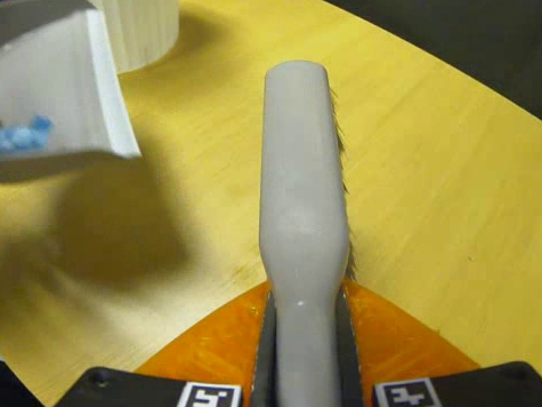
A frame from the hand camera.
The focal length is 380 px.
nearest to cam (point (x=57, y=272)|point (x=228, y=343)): point (x=228, y=343)
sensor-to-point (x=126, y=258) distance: 24 centimetres
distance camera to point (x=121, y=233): 25 centimetres
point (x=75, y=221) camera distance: 25 centimetres
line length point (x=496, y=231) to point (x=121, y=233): 29 centimetres
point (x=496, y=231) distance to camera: 27 centimetres
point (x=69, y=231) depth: 25 centimetres
